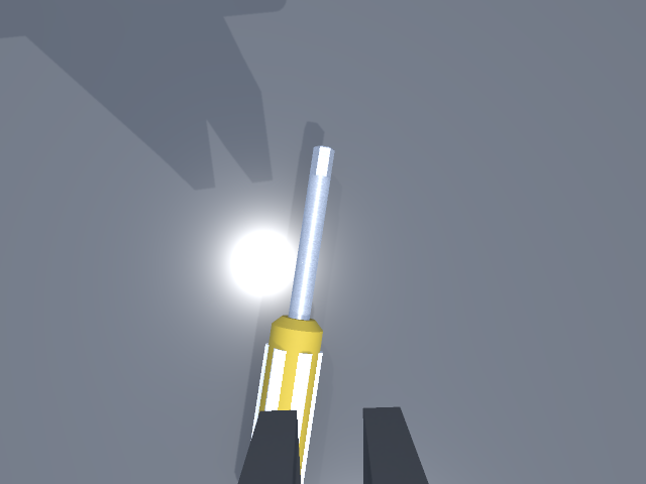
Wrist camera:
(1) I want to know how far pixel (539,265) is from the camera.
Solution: approximately 20.3cm
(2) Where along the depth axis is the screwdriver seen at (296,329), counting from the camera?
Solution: approximately 17.4cm
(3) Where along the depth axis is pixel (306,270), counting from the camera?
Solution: approximately 18.0cm
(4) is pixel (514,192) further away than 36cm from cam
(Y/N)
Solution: N
